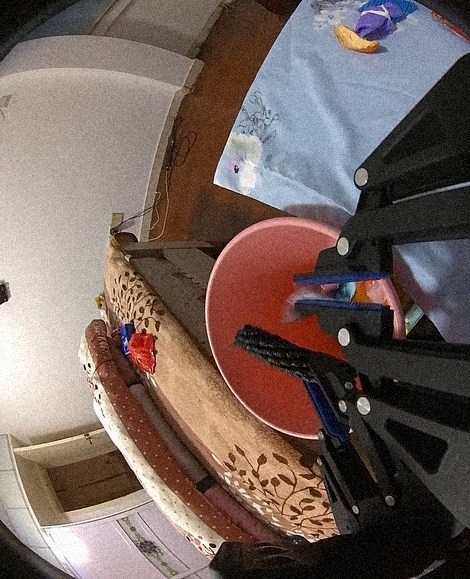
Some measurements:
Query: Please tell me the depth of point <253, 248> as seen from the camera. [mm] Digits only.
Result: 229
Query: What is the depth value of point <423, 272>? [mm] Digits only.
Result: 127
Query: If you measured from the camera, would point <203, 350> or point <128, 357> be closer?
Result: point <203, 350>
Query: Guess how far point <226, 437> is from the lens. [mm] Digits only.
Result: 326
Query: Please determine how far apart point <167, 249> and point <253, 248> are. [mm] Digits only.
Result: 718
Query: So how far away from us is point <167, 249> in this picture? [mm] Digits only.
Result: 856
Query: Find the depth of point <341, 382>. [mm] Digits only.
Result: 109
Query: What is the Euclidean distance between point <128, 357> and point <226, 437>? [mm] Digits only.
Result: 449
